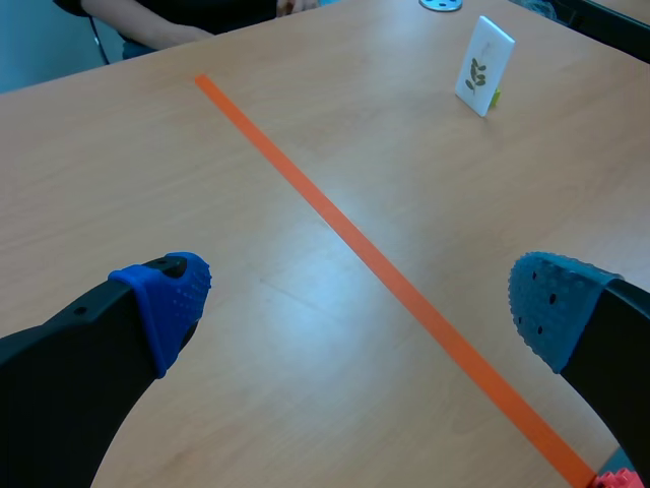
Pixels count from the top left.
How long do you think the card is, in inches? Best guess, 3.7 in.
